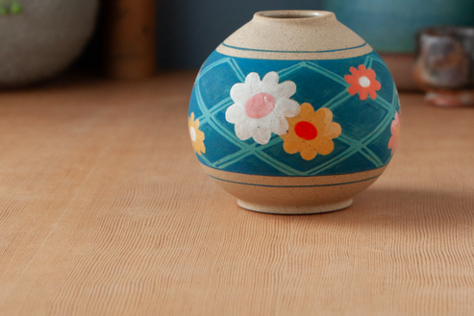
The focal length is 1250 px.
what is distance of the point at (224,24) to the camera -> The point at (224,24) sits about 120.9 cm away.
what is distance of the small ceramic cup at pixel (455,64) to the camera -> The small ceramic cup at pixel (455,64) sits about 104.0 cm away.
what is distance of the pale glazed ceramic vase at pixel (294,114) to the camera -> The pale glazed ceramic vase at pixel (294,114) sits about 71.6 cm away.
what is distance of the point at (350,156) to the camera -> The point at (350,156) sits about 72.5 cm away.
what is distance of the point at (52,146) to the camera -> The point at (52,146) sits about 90.8 cm away.
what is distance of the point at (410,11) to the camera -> The point at (410,11) sits about 108.8 cm away.
